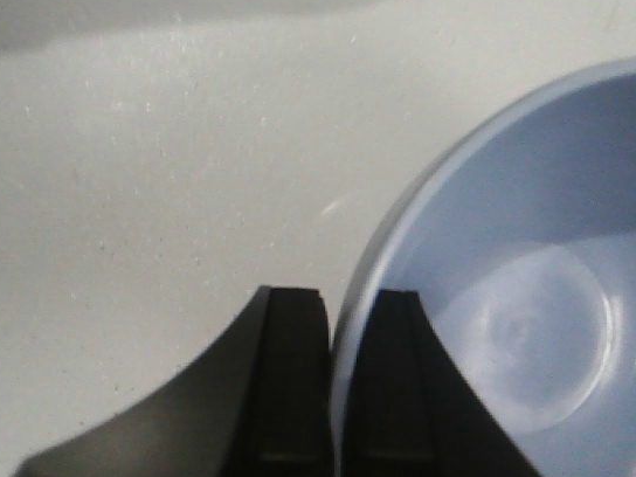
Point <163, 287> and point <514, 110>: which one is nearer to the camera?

Point <514, 110>, by the look of it.

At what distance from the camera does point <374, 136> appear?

Maybe 223 mm.

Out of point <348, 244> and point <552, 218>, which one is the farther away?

Point <348, 244> is further away.

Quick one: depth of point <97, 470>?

The depth is 63 mm.

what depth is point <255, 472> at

Estimated at 74 mm.

